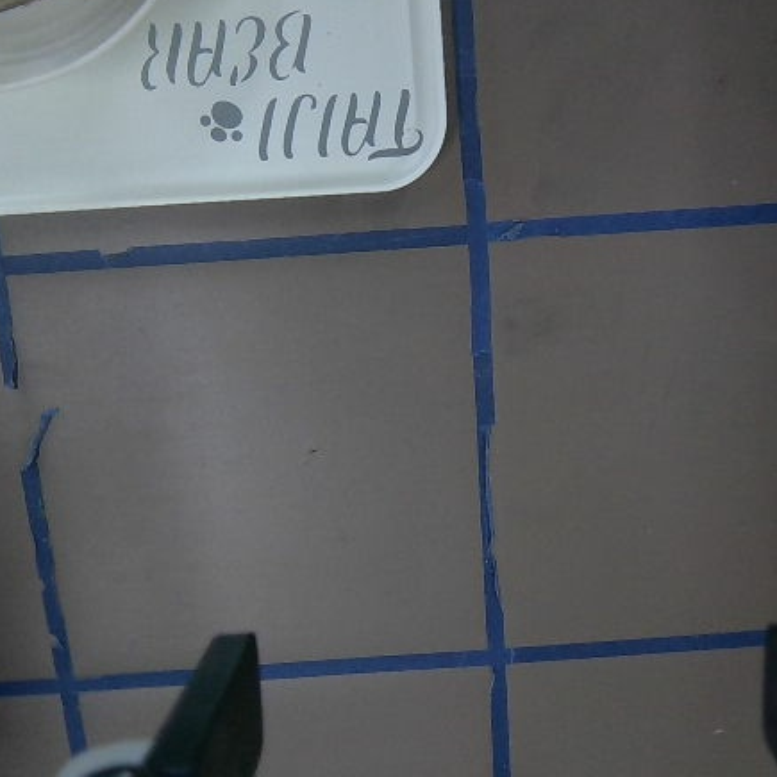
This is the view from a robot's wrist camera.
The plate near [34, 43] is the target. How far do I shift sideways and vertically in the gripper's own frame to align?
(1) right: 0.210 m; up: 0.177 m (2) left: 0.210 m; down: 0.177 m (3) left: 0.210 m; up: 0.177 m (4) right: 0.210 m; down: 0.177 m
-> (3)
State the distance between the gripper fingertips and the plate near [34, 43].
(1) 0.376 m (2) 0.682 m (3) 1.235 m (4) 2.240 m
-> (1)
